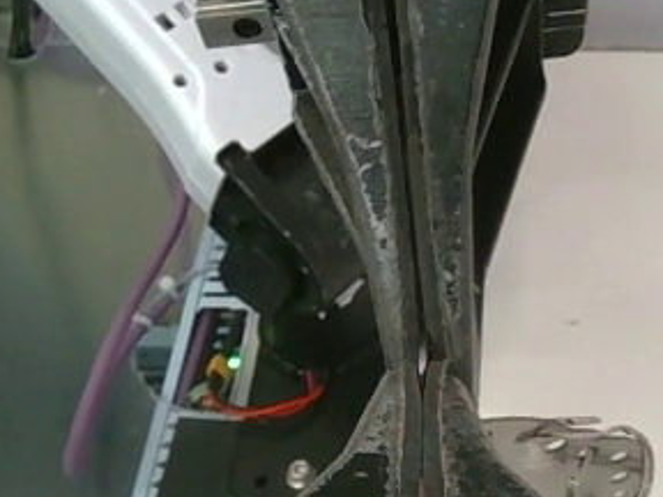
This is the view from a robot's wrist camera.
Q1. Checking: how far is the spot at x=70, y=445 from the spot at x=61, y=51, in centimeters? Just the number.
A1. 33.8

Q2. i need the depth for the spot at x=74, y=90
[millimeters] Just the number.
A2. 707

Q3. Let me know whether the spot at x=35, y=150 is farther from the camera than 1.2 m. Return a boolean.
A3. false

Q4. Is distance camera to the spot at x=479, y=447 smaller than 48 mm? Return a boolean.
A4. false

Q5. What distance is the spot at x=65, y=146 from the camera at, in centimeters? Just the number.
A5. 66.9

